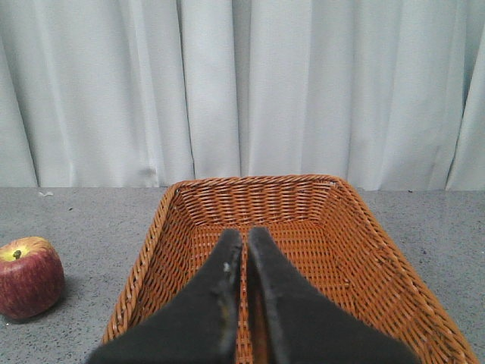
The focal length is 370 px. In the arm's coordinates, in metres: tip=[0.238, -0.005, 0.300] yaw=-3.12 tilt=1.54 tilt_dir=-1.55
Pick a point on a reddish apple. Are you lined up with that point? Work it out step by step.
Reddish apple: at (31, 267)
Going straight down, the gripper lands: below the image
Gap right in the image: about -0.186 m
Gap up in the image: about 0.191 m
Image right, in the arm's axes = (cos(yaw), sin(yaw)) = (cos(-3.12), sin(-3.12)) = (-1.000, -0.022)
Image up, in the arm's axes = (-sin(yaw), cos(yaw)) = (0.022, -1.000)
Move = gap right * image right + gap up * image up = -0.186 * (-1.000, -0.022) + 0.191 * (0.022, -1.000) = (0.190, -0.187) m
Goal = tip + move = (0.238, -0.005) + (0.190, -0.187) = (0.428, -0.192) m
Length of the move = sqrt(0.190^2 + (-0.187)^2) = 0.267 m
Lined up (within 0.02 m)? 0.267 >= 0.02, so no
